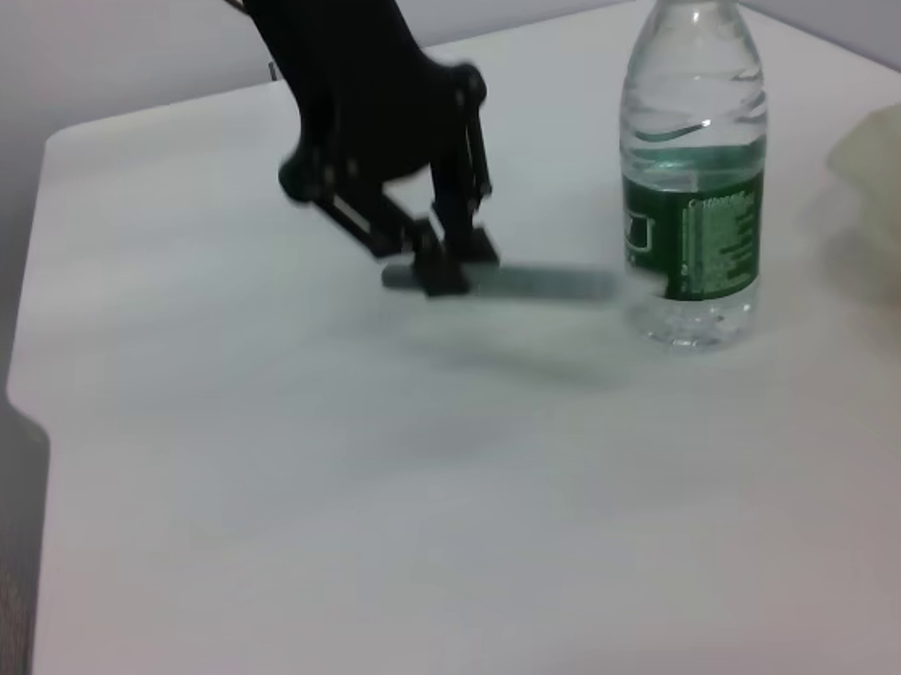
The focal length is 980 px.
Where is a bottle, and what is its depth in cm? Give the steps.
Pixel: (693, 123)
Edges: (621, 136), (765, 136)
Size in the image = 765 - 621 = 144 px
Real size ≈ 5.7 cm
Distance = focal length · real size / size in the image = 980 · 5.7 / 144 = 38.8 cm
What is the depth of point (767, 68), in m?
0.731
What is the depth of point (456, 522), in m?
0.375
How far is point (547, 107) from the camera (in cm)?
72.4
